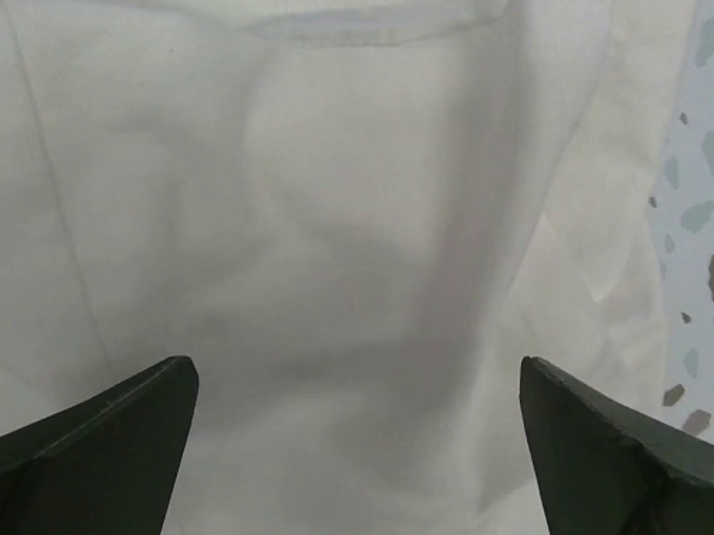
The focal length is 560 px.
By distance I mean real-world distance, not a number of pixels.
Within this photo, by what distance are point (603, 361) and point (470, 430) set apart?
0.210 ft

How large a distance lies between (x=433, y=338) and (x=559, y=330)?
5.4 cm

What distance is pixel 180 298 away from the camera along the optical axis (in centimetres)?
17.8

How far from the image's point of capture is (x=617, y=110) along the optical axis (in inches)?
8.55

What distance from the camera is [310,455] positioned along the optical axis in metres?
0.19

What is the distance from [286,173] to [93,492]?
0.374 feet

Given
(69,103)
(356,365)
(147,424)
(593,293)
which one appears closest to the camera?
(147,424)

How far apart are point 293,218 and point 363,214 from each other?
0.079 ft

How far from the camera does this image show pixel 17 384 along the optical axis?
16.8 centimetres

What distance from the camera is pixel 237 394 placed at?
0.608 feet

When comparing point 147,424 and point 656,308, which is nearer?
point 147,424

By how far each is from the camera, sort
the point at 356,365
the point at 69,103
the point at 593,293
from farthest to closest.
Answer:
1. the point at 593,293
2. the point at 356,365
3. the point at 69,103

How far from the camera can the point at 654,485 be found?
7.3cm

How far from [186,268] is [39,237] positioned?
0.137 ft

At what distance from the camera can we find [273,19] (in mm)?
179

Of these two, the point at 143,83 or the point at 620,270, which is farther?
the point at 620,270

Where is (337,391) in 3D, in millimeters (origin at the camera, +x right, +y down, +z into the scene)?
(-6, 43, 195)

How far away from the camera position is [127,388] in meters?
0.12

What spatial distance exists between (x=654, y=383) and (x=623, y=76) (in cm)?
13.0

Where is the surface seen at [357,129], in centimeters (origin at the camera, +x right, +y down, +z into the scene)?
(0.0, -4.7, 18.9)

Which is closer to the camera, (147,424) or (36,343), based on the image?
(147,424)

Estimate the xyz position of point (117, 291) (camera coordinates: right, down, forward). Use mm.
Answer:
(-73, 7, 173)

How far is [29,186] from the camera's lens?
6.43 inches
